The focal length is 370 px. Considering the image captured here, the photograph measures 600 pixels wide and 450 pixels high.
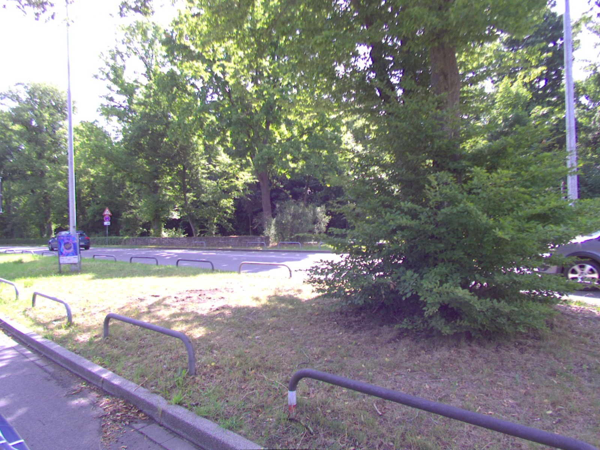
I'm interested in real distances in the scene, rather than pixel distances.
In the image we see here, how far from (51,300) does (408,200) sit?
706 cm

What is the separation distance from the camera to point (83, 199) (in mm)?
43798

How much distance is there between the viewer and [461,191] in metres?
3.99

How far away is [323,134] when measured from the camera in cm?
531

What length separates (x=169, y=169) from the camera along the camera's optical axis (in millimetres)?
29786

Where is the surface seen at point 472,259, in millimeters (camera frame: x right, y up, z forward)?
(1820, -353, 4057)

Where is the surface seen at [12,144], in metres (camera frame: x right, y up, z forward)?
(-37.65, 10.25, 47.18)

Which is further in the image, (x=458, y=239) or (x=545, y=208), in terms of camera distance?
(x=545, y=208)

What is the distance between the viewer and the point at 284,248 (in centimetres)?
2463

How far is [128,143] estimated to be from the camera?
29.2 metres

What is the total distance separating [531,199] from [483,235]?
0.54 m

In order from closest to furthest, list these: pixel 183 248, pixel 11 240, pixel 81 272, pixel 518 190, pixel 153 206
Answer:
pixel 518 190
pixel 81 272
pixel 183 248
pixel 153 206
pixel 11 240

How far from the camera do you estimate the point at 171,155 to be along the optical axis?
2769 cm

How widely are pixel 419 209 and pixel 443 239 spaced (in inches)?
18.3

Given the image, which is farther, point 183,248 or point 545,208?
point 183,248

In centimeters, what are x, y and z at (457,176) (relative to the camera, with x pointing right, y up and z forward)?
(165, 49, 401)

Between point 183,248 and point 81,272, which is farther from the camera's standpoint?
point 183,248

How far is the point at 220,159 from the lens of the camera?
32195mm

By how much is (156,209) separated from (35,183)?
2183 cm

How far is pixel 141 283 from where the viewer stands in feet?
28.5

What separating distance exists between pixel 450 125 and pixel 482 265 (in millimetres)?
1687

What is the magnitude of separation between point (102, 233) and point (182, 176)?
1975 cm

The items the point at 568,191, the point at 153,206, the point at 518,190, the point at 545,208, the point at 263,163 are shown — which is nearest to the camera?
the point at 518,190
